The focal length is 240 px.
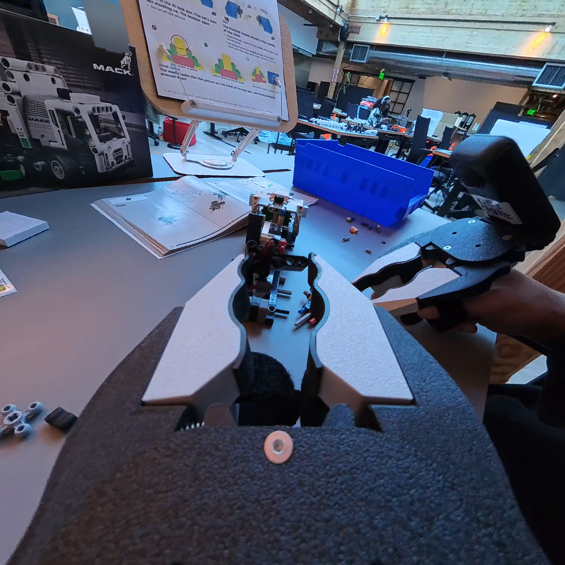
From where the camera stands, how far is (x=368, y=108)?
13.538ft

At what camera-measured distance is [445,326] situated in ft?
0.786

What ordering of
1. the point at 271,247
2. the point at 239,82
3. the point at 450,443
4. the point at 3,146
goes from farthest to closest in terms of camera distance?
the point at 239,82 → the point at 3,146 → the point at 271,247 → the point at 450,443

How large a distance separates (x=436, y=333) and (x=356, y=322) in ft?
0.798

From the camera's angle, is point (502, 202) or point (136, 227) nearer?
point (502, 202)

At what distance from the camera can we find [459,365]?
0.242 metres

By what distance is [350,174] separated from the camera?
0.504 metres

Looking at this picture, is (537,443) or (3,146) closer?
(537,443)

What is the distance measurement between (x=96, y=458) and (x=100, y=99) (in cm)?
49.2

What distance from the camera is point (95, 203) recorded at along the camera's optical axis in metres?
0.350

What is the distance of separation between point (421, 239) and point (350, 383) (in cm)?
24.1

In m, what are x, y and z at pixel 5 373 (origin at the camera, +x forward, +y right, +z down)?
(0.160, -0.187, 0.061)

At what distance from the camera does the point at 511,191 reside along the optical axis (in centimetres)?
17.9

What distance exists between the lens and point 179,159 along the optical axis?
1.918 feet

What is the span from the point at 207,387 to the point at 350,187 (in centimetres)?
53.6

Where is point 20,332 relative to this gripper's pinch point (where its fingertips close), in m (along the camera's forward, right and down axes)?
(0.030, -0.202, 0.053)

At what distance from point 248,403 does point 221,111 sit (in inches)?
20.37

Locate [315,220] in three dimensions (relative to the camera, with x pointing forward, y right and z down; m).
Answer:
(0.462, 0.064, -0.121)

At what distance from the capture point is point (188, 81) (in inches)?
16.74

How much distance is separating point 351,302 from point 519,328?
0.249 m

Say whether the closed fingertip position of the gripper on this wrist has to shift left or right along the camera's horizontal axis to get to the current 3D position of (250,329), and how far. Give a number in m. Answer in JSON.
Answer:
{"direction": "left", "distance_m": 0.031}

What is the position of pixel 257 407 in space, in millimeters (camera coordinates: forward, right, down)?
(142, -15, 75)

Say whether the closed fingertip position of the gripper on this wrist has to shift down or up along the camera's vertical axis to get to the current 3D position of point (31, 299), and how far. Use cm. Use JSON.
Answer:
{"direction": "down", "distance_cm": 2.9}

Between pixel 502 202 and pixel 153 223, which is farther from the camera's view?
pixel 153 223

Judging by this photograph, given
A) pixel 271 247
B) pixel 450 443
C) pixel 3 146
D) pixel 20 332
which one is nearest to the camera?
pixel 450 443

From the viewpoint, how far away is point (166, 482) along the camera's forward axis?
0.146ft

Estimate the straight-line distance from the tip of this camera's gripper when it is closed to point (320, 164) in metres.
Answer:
0.466
